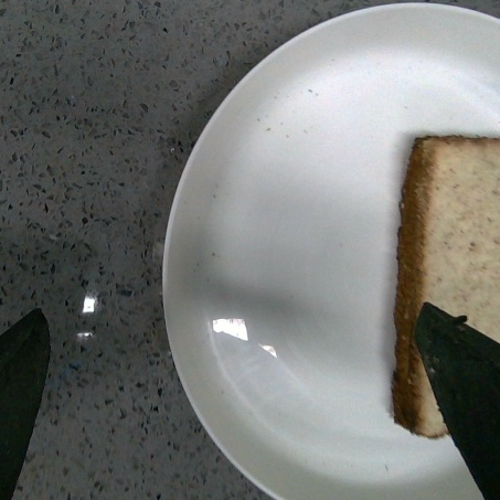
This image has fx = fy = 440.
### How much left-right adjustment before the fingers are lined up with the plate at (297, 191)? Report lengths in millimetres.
31 mm to the right.

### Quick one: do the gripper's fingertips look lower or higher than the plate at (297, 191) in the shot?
Lower.

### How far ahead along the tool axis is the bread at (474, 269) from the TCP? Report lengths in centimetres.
5.2 cm.

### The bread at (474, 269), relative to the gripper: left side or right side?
Right.

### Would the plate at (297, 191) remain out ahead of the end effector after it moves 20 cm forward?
No.

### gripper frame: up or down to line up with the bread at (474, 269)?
Down.

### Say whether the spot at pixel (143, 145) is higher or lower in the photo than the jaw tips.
Higher.

